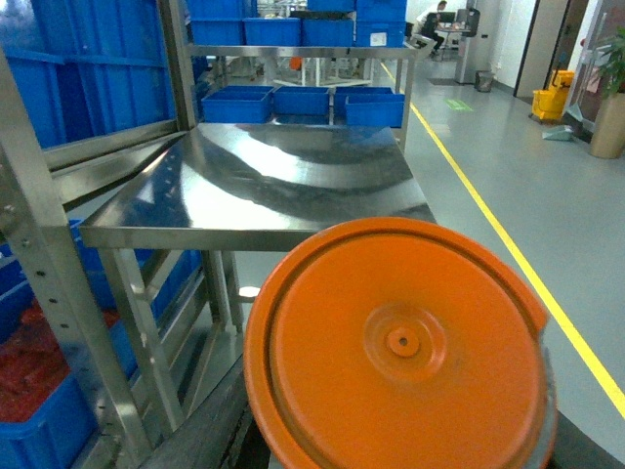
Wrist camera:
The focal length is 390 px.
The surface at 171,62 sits 39.0 inches from the camera.
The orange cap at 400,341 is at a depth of 2.5 inches.
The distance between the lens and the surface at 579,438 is 2.6 inches.
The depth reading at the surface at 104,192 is 27.1 inches.
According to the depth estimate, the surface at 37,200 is 19.5 inches from the camera.
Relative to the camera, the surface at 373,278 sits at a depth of 2.6 inches.
